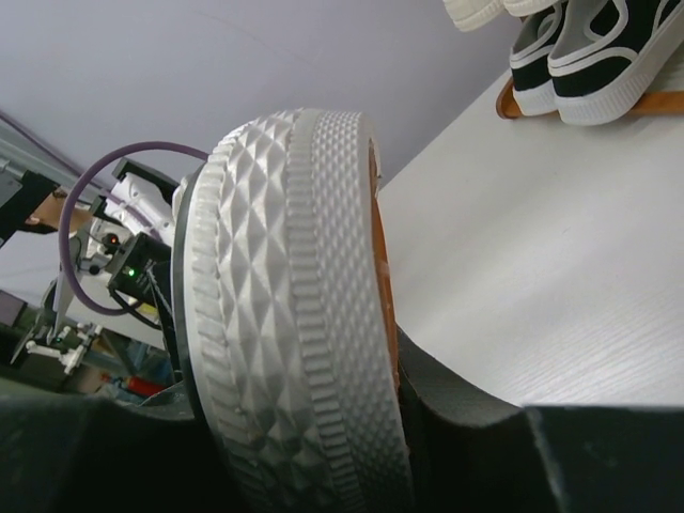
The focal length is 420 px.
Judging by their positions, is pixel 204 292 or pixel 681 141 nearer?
pixel 204 292

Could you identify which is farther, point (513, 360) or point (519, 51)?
point (519, 51)

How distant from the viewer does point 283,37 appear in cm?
67.9

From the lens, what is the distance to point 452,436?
4.5 cm

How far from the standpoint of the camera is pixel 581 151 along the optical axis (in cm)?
47.9

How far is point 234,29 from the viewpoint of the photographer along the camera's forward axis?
2.187 ft

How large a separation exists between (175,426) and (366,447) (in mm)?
32

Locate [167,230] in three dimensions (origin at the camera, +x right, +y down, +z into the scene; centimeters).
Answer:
(-20.8, -3.5, 49.6)

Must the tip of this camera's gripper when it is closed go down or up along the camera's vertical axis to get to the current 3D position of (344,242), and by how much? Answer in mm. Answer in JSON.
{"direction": "up", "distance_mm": 23}

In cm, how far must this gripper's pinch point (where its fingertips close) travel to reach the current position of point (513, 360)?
33.3

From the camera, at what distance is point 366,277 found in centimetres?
6.3

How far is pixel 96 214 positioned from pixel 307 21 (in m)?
0.43

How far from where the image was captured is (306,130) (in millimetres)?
74

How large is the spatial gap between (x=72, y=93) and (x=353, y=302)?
2.821 feet

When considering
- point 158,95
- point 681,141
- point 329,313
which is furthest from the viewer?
point 158,95

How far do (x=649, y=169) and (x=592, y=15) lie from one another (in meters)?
0.17

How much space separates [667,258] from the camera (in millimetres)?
354

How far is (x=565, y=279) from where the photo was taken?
0.42 metres

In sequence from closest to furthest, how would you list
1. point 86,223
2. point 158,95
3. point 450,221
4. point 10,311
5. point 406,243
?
point 450,221 → point 406,243 → point 158,95 → point 86,223 → point 10,311

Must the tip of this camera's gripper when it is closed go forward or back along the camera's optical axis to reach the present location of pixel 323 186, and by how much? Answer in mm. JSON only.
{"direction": "back", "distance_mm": 81}

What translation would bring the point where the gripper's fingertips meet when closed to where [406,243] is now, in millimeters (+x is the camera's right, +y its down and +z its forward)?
(106, -47, 511)

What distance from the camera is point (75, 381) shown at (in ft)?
12.16

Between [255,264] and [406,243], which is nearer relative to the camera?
[255,264]

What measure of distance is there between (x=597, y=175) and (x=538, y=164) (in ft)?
0.29

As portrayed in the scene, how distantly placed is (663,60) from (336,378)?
0.52m

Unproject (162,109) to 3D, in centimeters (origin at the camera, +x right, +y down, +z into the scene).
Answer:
(-32.2, -27.1, 74.7)

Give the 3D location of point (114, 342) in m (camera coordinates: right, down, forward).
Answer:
(-1.879, 0.682, 3.439)
